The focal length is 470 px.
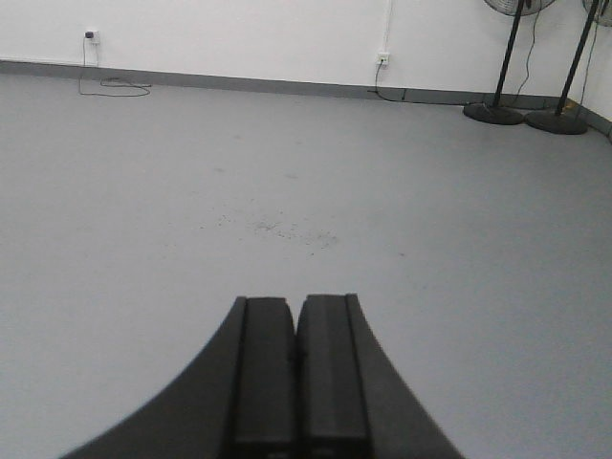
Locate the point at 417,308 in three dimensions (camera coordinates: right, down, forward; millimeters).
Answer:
(392, 320, 1501)

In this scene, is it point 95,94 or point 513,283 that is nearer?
point 513,283

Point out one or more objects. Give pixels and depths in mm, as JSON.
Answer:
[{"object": "grey baseboard", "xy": [239, 84], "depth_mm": 3608}]

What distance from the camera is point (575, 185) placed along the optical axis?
240.4 centimetres

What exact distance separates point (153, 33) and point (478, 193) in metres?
2.546

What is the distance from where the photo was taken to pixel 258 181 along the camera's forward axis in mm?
2252

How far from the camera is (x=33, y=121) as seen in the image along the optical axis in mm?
2767

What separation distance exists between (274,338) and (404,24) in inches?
141.50

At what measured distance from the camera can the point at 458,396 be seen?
1.207m

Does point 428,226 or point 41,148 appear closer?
point 428,226

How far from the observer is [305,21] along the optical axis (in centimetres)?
337.8

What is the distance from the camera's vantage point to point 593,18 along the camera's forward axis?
118.88 inches

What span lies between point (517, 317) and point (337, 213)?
31.67 inches

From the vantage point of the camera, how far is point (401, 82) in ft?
11.699

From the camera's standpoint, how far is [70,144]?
2506 mm

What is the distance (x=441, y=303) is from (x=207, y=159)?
1424 millimetres

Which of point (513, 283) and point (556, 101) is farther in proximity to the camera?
point (556, 101)

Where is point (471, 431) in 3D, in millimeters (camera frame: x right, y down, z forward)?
(421, 530, 1121)
